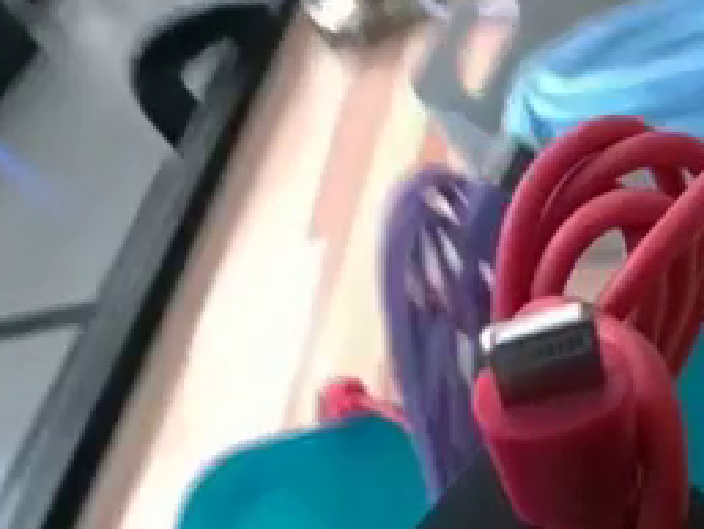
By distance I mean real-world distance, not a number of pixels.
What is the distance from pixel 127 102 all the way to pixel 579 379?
3.106 meters

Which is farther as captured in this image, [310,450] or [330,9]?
[330,9]

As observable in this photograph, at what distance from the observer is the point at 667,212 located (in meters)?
0.084

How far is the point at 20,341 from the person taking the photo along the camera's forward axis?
237.7 centimetres

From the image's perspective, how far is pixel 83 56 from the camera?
352.5cm

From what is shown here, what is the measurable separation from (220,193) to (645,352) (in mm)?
445

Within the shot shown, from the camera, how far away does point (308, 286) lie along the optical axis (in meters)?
0.412

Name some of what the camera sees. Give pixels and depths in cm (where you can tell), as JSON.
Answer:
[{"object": "silver plug", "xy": [541, 343], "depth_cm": 6.8}, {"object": "red coiled USB cable", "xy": [606, 267]}]

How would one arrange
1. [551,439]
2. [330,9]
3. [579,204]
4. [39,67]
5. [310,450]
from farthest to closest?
[39,67] → [330,9] → [310,450] → [579,204] → [551,439]

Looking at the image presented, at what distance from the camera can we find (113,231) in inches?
98.85

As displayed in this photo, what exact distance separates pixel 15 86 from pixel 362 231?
3508 millimetres

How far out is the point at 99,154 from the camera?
2881 mm

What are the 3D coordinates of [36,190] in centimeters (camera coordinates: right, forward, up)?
(-94.8, 293.8, 21.9)

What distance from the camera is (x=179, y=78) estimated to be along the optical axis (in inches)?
22.90

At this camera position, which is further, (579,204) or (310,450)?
(310,450)

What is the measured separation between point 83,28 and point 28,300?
1574 millimetres

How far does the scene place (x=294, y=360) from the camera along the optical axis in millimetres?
383

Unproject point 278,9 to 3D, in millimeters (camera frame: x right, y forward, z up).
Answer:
(-43, 588, 160)
